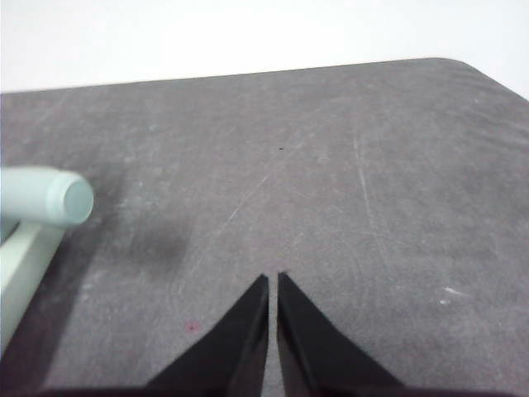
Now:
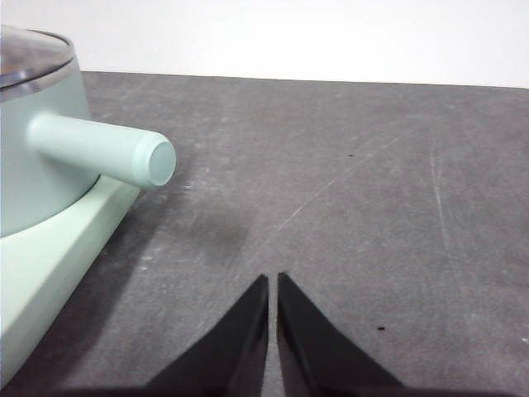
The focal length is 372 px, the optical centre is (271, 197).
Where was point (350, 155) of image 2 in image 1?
[280, 149]
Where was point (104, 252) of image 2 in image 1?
[42, 287]
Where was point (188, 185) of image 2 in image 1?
[121, 204]
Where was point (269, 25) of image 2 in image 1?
[185, 23]
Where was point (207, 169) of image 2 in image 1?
[140, 184]
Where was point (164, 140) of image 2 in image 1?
[76, 178]
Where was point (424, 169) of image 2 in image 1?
[349, 152]
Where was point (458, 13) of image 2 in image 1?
out of view
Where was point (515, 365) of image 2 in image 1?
[435, 326]
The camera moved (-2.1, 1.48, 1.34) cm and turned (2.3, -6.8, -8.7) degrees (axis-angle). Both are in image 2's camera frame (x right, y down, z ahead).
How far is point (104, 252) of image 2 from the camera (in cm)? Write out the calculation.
Match in image 1: (42, 287)
Lens distortion: small
With the camera's turn undone = (42, 287) rotated by (-2.3, 6.8, 8.7) degrees = (86, 266)
Shift in x = 86 - 104 = -18 px
Pixels from centre = 86 - 271 = -185 px
Depth = (focal length * move right - pixels from centre * move ahead) / shift = (372 * (-2.1) - (-185) * 1.34) / (-18) = (-781.2 - (-247.9)) / (-18) = -533.3 / (-18) = 29.6 cm
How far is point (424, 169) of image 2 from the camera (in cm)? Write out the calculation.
Match in image 1: (349, 152)
Lens distortion: small
With the camera's turn undone = (349, 152) rotated by (-2.3, 6.8, 8.7) degrees = (401, 182)
Shift in x = 401 - 424 = -23 px
Pixels from centre = 401 - 271 = 130 px
Depth = (focal length * move right - pixels from centre * move ahead) / shift = (372 * (-2.1) - 130 * 1.34) / (-23) = (-781.2 - 174.2) / (-23) = -955.4 / (-23) = 41.5 cm
